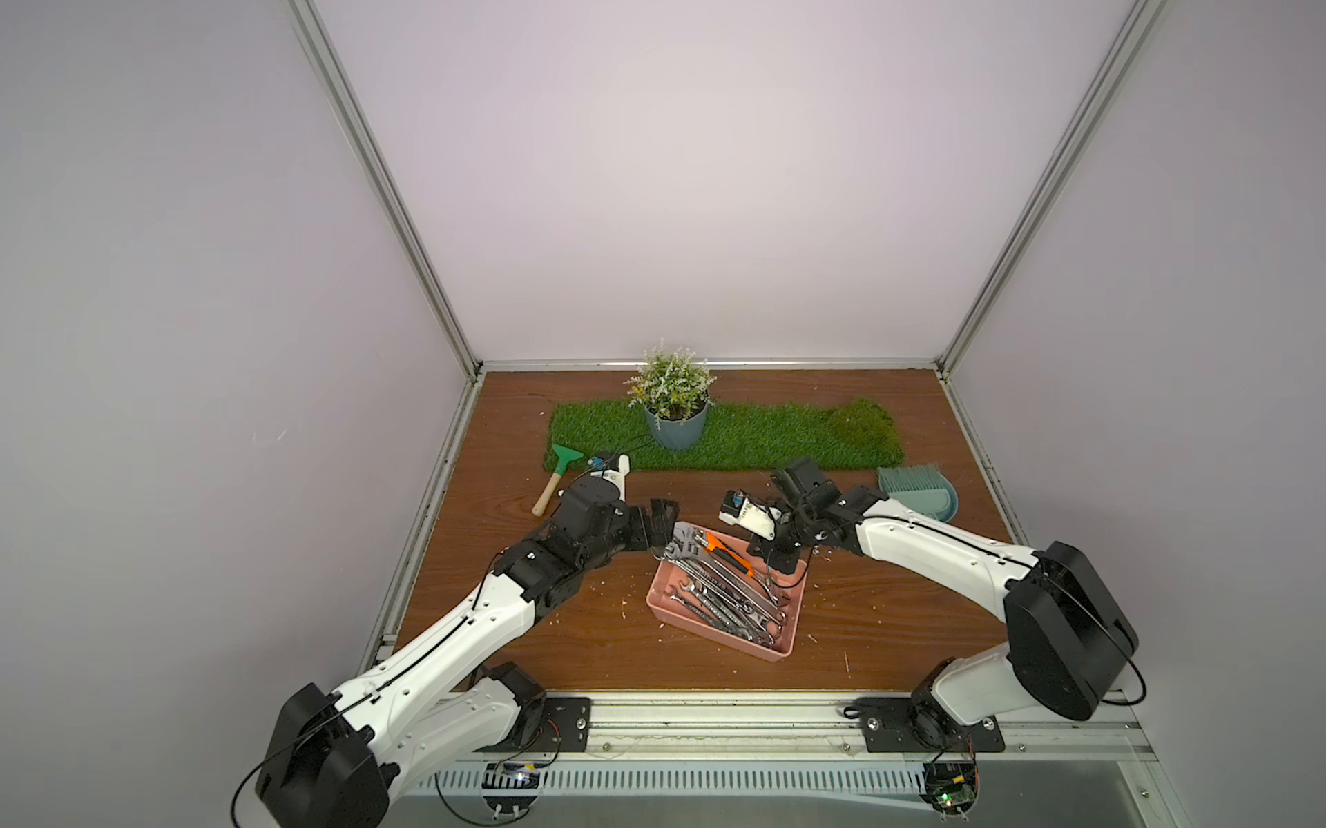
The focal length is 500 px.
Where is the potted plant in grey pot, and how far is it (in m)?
(673, 385), 0.947 m
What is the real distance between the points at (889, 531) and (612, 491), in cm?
33.0
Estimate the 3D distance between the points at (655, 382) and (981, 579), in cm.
62.8
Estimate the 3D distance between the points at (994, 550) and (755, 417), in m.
0.65
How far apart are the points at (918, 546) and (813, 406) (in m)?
0.60
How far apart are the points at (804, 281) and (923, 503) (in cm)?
51.3
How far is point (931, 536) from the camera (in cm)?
53.8
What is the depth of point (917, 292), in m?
1.09
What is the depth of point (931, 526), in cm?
55.1
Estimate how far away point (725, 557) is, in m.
0.85
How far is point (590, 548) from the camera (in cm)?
63.4
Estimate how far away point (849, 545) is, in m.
0.63
